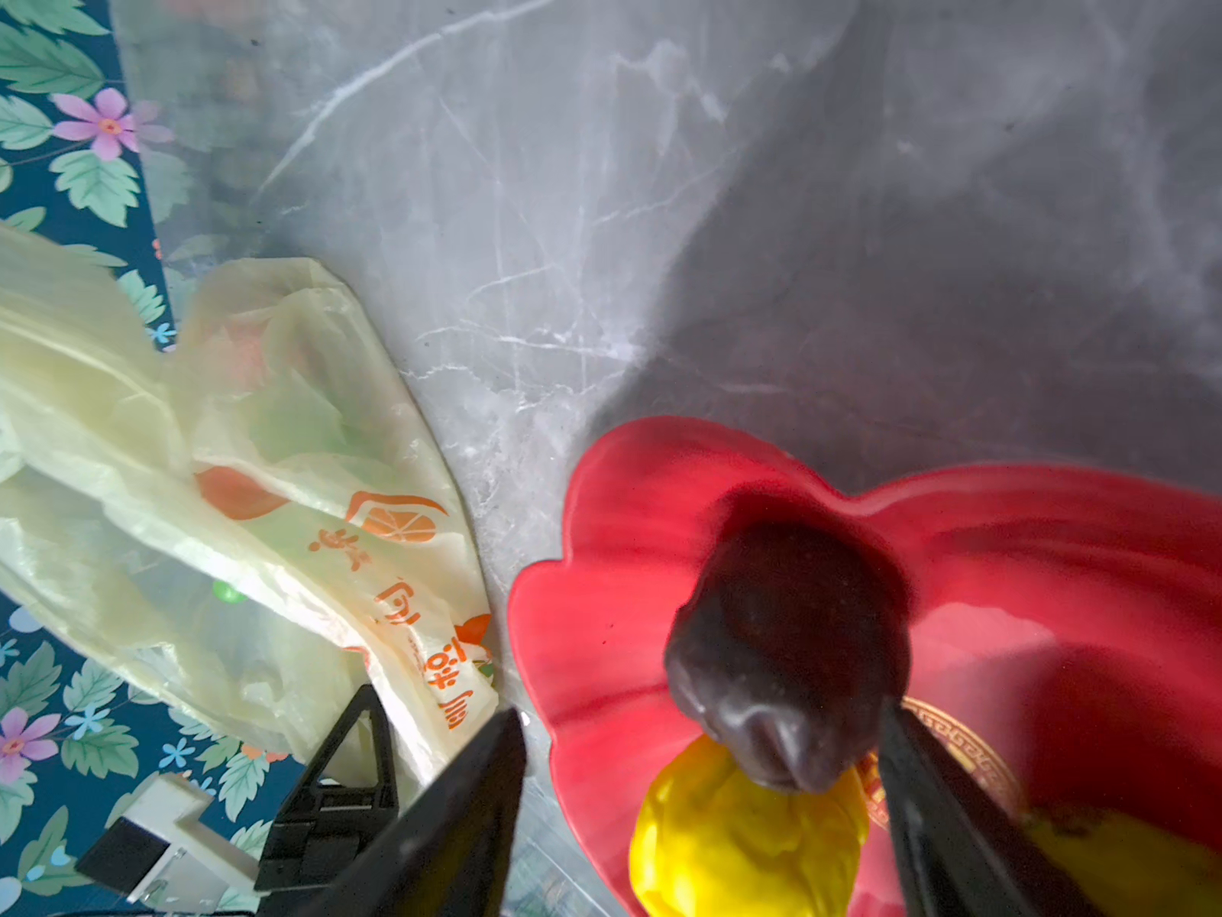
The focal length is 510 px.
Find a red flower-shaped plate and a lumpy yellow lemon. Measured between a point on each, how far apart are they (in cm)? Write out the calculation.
Red flower-shaped plate: pixel (1155, 644), depth ≈ 10.2 cm
Lumpy yellow lemon: pixel (738, 848), depth ≈ 11.5 cm
Difference in the image plane ≈ 9.4 cm
Depth difference = 11.5 − 10.2 = 1.3 cm
Total distance = √(difference in the image plane² + depth difference²) = √(9.4² + 1.3²) = 9.5 cm
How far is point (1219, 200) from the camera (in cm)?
8.2
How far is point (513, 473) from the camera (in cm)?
24.2
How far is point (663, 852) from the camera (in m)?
0.12
